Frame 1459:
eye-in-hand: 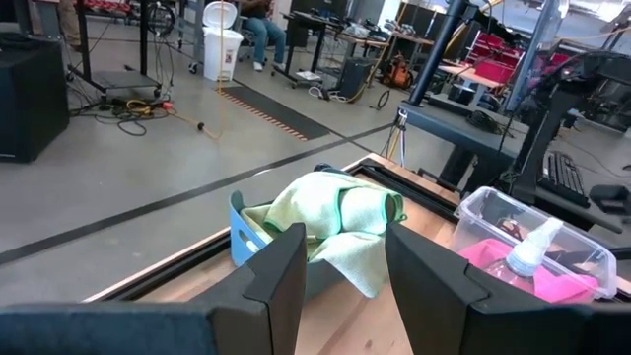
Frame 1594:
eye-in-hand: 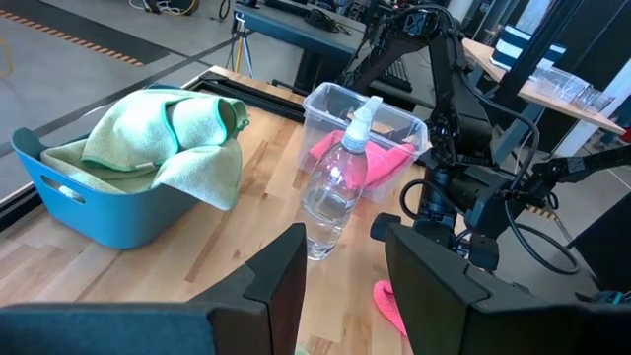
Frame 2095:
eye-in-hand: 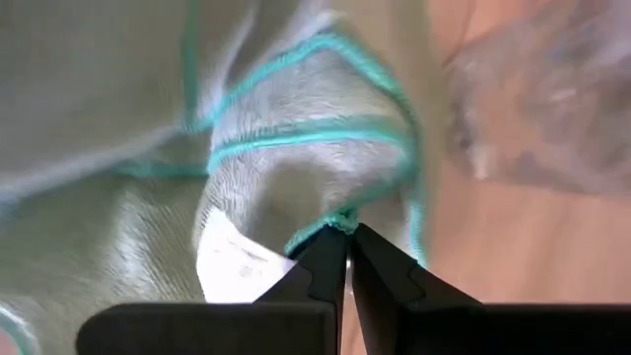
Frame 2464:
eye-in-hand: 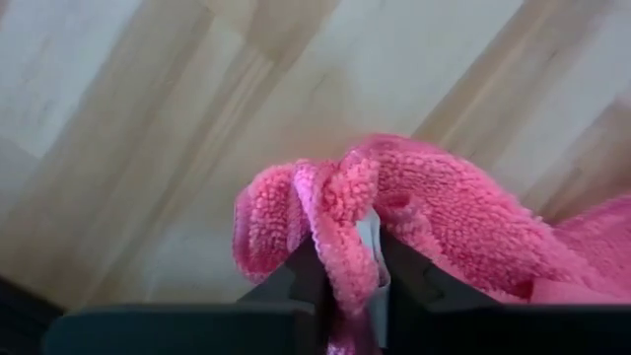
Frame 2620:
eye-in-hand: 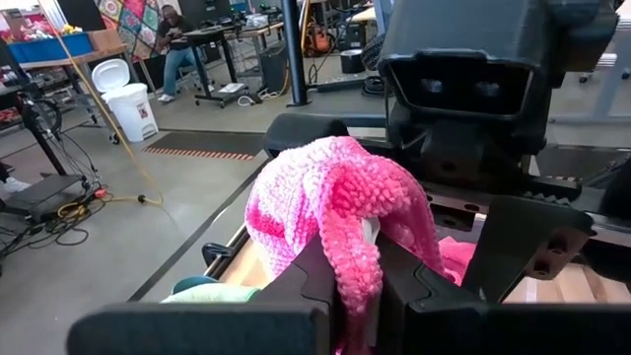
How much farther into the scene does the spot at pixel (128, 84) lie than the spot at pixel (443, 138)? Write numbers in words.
Three hundred seventy-four centimetres
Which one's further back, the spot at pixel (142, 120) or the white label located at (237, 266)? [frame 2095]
The spot at pixel (142, 120)
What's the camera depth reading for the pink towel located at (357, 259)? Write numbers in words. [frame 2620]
Eight centimetres
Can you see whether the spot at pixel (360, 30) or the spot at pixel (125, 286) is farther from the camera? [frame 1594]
The spot at pixel (360, 30)
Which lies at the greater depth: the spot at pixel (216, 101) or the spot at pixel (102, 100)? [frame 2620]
The spot at pixel (216, 101)
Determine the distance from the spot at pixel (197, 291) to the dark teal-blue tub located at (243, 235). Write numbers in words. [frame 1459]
Eleven centimetres
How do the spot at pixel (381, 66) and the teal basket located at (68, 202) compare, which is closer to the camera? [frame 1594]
The teal basket located at (68, 202)
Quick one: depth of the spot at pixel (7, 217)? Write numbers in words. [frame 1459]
One hundred fifty-three centimetres
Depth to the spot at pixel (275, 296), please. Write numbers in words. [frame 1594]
Six centimetres
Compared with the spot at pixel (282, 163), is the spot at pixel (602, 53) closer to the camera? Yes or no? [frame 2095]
No
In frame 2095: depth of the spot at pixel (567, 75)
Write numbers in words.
Twenty-one centimetres
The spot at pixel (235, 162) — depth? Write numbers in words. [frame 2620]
Three hundred six centimetres
